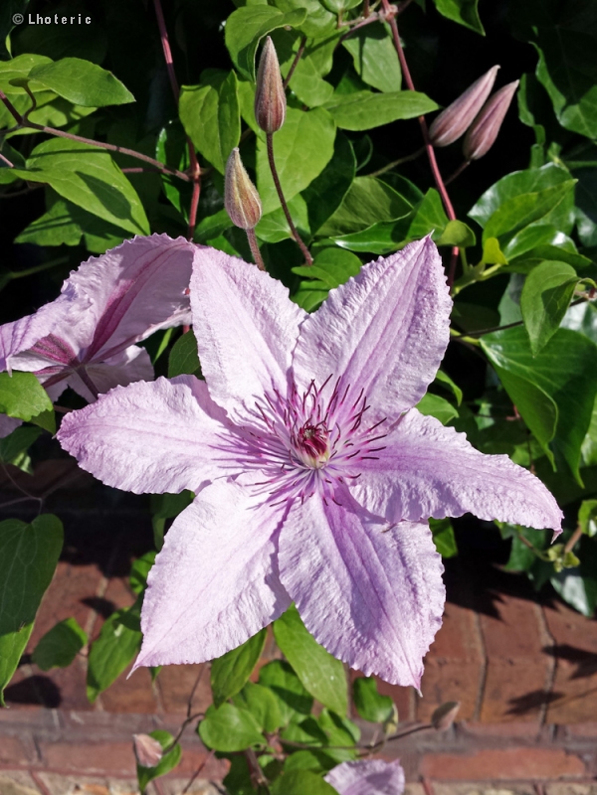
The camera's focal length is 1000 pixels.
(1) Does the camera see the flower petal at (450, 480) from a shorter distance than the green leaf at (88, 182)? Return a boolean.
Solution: True
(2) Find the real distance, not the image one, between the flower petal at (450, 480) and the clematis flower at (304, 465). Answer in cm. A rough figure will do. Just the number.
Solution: 5
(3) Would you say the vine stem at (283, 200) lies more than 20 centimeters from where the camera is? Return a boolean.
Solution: True
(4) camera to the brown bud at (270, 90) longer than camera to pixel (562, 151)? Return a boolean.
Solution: False
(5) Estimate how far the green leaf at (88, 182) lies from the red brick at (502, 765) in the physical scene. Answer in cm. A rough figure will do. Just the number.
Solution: 46
